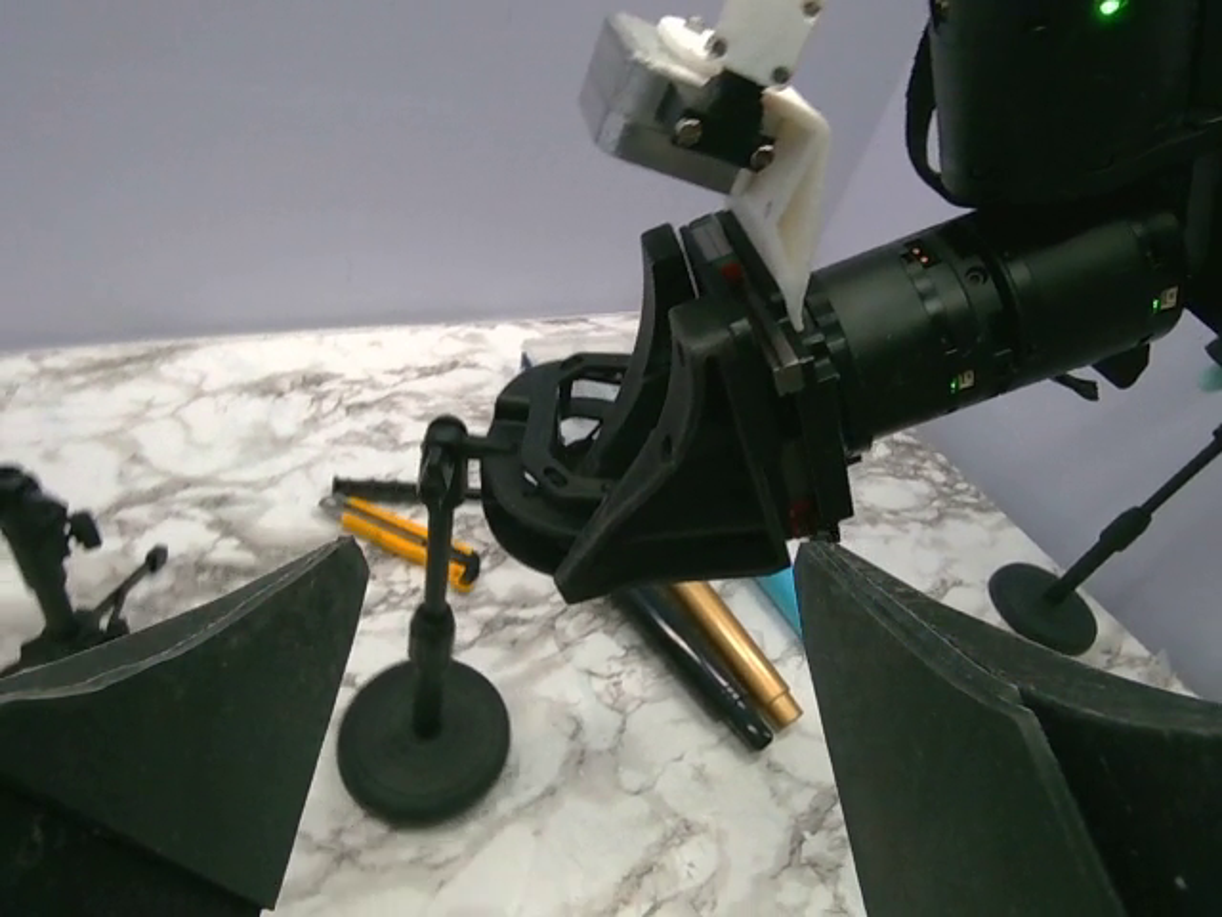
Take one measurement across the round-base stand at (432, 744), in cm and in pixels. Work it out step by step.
Physical span ≈ 10.7 cm
Edge pixels: (338, 744), (508, 744)
Apparent span = 508 − 338 = 170 px
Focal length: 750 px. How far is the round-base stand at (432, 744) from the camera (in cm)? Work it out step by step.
Depth = focal length × physical span / apparent span = 750 × 10.7 / 170 = 47.2 cm
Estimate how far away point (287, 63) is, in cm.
61.4
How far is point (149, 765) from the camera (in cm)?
8.0
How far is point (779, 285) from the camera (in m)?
0.194
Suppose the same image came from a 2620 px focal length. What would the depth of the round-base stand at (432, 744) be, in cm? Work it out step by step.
Depth = focal length × physical span / apparent span = 2620 × 10.7 / 170 = 164.9 cm
